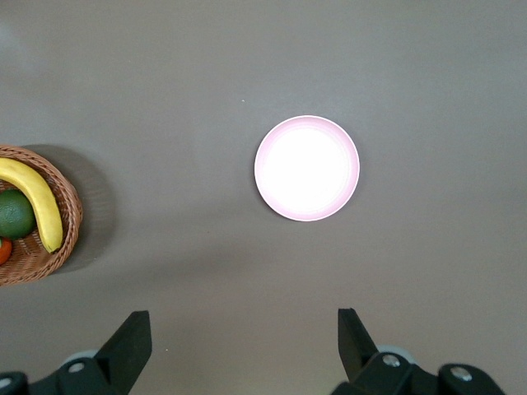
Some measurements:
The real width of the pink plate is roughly 20.1 cm.
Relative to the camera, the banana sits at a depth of 55.2 cm.
